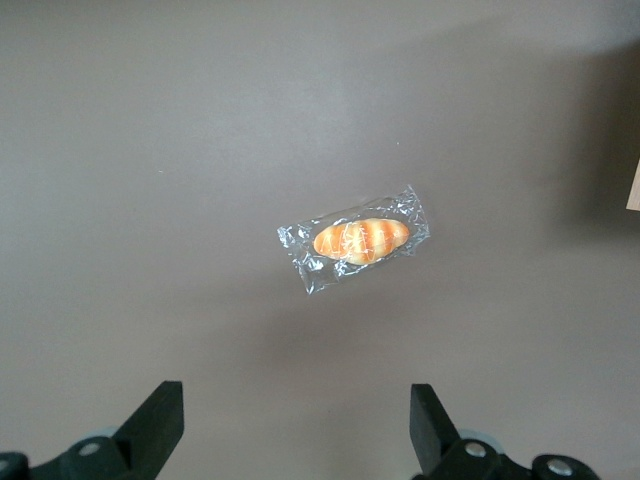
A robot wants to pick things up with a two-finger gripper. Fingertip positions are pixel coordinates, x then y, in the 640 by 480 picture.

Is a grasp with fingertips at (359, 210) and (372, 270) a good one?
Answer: Yes

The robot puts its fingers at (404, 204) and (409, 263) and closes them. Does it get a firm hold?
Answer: No

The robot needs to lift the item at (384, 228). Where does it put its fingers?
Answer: [[357, 211], [369, 269]]

